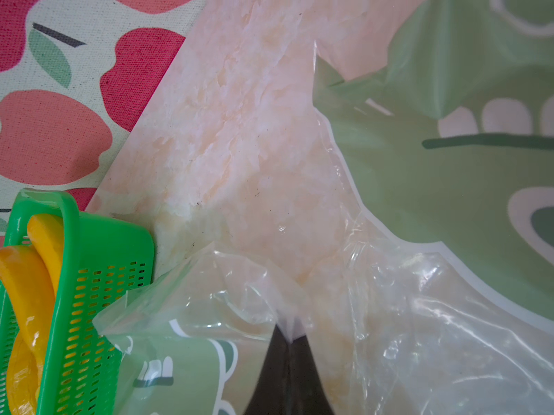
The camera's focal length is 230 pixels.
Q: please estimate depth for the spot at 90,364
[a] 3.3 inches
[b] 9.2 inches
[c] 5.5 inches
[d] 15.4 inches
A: b
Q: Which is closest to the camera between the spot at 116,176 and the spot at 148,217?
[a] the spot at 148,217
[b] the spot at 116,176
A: a
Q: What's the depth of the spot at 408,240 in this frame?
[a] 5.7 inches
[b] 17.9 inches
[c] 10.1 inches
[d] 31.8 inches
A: a
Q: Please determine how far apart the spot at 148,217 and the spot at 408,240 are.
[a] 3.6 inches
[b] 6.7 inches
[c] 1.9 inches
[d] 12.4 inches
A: d
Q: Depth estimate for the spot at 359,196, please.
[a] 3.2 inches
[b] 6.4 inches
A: b
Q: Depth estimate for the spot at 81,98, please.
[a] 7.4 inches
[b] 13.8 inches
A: b
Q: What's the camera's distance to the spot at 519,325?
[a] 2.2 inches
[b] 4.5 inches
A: b
